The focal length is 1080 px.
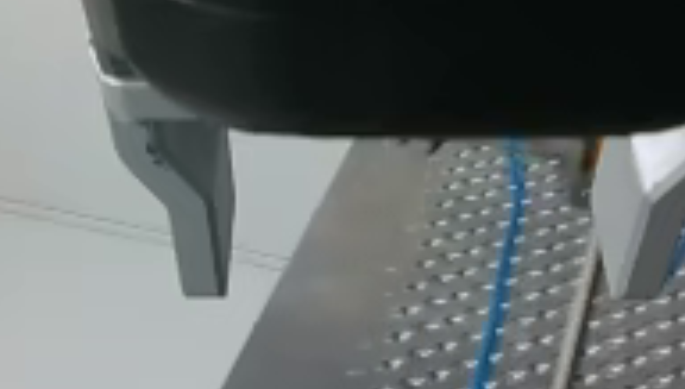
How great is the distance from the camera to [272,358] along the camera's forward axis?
45.3 cm

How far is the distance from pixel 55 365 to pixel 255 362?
105.7 cm

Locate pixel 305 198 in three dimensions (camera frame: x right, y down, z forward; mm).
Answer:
(-55, 5, 1580)

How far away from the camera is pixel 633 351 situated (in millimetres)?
479

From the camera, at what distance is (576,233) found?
0.559 metres

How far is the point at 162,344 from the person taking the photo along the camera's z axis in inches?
58.75

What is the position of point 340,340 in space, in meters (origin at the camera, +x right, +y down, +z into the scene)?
(-0.001, 0.063, 0.467)

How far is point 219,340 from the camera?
4.973 ft

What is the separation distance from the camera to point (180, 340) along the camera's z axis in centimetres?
150.6

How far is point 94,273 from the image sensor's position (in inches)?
63.64

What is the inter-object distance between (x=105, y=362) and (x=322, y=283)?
101.5 cm

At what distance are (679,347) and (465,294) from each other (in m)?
0.098

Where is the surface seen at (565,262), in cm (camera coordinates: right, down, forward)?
(11.0, 3.3, 53.5)

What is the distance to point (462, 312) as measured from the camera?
1.615 feet

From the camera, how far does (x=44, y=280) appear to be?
1.586m

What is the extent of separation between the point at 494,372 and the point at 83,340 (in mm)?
1116

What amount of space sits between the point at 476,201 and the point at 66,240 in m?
1.205
